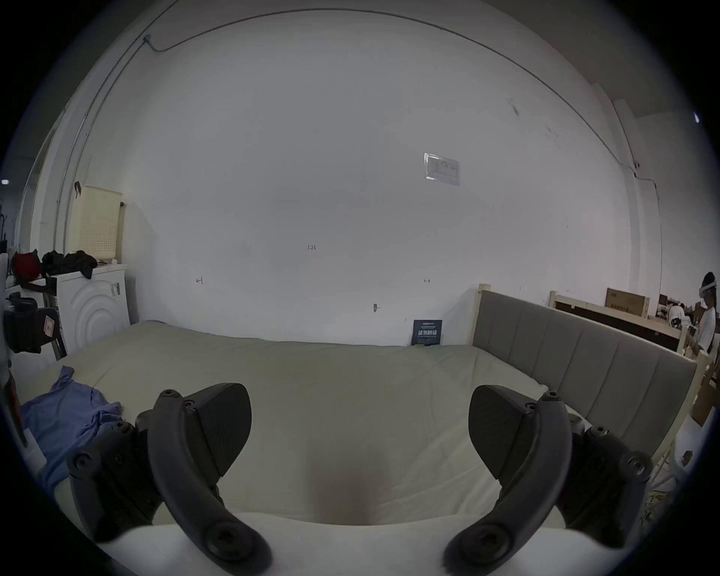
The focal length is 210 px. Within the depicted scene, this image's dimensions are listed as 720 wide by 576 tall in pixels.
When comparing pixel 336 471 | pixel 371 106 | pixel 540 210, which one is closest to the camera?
pixel 336 471

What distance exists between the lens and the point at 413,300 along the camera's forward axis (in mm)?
1095

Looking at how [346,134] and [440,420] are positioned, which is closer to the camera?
[440,420]

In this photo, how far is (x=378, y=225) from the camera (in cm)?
101.9

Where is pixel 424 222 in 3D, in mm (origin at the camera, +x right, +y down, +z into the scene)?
(335, -344, 1041)

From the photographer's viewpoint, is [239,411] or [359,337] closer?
[239,411]

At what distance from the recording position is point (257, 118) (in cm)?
85.0

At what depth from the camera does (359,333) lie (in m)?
1.085

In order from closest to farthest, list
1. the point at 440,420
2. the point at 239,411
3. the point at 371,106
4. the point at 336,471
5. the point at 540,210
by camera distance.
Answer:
the point at 239,411
the point at 336,471
the point at 440,420
the point at 371,106
the point at 540,210

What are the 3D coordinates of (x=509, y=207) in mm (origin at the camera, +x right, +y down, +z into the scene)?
(952, -516, 1079)

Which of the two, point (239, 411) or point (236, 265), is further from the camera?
point (236, 265)

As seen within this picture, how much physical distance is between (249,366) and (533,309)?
3.674 feet

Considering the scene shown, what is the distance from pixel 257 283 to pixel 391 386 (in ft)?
2.575

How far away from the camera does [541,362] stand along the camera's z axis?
565 mm

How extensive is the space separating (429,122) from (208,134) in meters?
1.305

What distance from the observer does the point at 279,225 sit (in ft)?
3.162

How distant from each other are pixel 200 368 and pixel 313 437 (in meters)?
0.504

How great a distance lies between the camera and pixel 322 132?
911 millimetres

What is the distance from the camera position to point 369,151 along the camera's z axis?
95.5 centimetres

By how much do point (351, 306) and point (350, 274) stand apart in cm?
16.3

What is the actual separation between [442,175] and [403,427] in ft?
3.847

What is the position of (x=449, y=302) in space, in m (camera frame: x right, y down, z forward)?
(0.499, 0.078, 1.118)

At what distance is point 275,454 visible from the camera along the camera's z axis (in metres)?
0.344
